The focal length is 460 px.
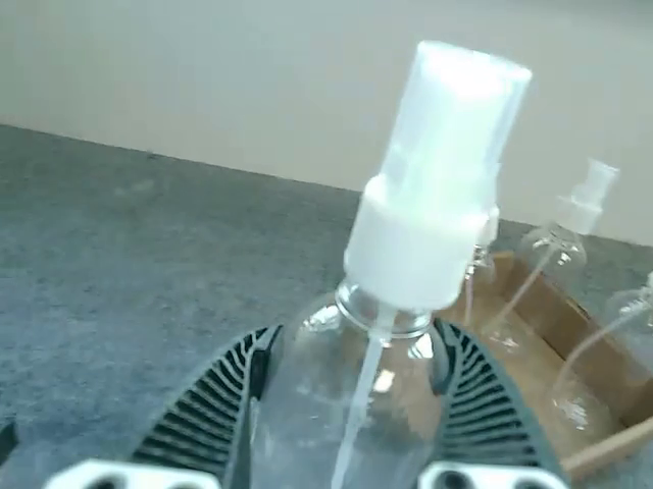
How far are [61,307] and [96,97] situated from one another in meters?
0.26

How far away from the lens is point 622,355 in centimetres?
28.9

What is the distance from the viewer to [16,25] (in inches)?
17.46

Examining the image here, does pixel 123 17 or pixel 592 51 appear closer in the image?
pixel 592 51

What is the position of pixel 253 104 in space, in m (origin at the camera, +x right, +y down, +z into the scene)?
(-0.083, -0.137, 0.448)

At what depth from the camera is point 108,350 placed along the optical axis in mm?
291

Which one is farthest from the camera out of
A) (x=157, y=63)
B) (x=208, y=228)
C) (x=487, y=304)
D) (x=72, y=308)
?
(x=157, y=63)

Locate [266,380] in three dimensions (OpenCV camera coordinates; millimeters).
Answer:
(-17, 31, 107)

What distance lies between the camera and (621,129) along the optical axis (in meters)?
0.41

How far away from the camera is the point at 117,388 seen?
27.0 cm

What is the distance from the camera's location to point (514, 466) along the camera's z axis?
8.1cm

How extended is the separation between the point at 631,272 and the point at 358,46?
32.5 centimetres

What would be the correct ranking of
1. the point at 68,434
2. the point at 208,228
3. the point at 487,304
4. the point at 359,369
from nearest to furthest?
1. the point at 359,369
2. the point at 68,434
3. the point at 487,304
4. the point at 208,228

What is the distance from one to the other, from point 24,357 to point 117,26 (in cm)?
31.0

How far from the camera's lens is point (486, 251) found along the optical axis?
256mm

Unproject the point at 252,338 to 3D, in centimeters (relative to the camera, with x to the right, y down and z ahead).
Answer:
(-2.0, 2.2, 10.9)

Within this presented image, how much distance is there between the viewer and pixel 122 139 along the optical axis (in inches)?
19.45

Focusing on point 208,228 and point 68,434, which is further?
point 208,228

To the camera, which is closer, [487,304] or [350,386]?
[350,386]

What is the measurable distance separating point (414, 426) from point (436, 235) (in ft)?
0.14

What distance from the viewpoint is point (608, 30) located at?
0.36 m

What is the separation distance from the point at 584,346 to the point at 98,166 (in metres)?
0.46

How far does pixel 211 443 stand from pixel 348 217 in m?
0.37
